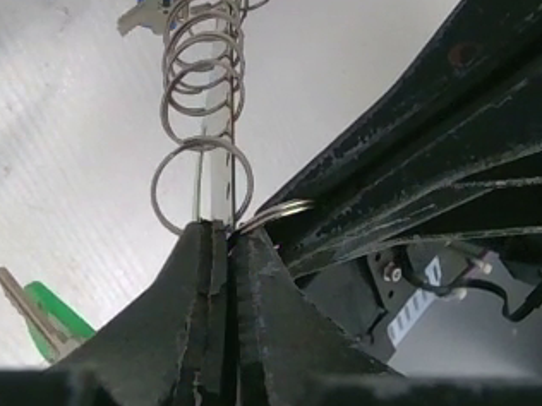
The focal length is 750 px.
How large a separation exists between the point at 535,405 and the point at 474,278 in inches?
23.26

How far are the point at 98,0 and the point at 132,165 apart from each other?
8.1cm

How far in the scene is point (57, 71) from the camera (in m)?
0.317

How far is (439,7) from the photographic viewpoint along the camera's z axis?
498 millimetres

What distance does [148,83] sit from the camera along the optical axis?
0.352 m

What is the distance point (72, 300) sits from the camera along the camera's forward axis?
35.8 cm

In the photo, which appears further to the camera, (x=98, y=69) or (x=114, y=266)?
(x=114, y=266)

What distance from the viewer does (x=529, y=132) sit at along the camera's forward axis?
127mm

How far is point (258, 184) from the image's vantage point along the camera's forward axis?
42.4 centimetres

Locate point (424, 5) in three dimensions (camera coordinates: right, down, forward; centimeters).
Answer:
(10.1, -13.0, 48.6)

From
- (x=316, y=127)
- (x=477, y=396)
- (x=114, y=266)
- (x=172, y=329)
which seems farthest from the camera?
(x=316, y=127)

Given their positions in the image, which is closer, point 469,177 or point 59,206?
point 469,177

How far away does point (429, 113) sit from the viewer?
0.443 feet

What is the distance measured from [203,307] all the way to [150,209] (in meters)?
0.282

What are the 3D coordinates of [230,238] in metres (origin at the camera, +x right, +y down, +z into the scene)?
(-0.007, 0.006, 0.131)

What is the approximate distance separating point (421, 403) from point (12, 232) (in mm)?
315

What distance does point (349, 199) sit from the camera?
142 millimetres

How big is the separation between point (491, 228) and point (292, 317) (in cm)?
8.6

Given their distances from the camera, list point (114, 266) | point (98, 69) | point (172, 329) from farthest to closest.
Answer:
point (114, 266) > point (98, 69) > point (172, 329)

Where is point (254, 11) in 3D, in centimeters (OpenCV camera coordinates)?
(-0.9, -10.1, 38.7)

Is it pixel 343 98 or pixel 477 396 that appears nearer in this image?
pixel 477 396

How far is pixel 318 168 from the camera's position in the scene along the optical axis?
144 mm

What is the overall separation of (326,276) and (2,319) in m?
0.228
